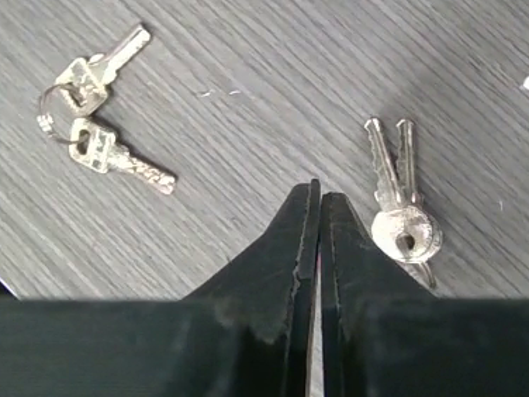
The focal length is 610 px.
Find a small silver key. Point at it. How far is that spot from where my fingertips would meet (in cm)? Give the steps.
Where the fingertips would meet: at (318, 202), depth ≈ 14.9 cm
Small silver key: at (97, 152), depth ≈ 21.1 cm
Ahead = object depth - fingertip depth = 21.1 - 14.9 = 6.2 cm
Right of the fingertips ≈ -7.8 cm
Down from the fingertips ≈ -1.0 cm
Straight-line distance = √(ahead² + right² + down²) = √(6.2² + (-7.8)² + (-1.0)²) = 10.0 cm
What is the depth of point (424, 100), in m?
0.184
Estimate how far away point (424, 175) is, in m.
0.187
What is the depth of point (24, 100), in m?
0.219
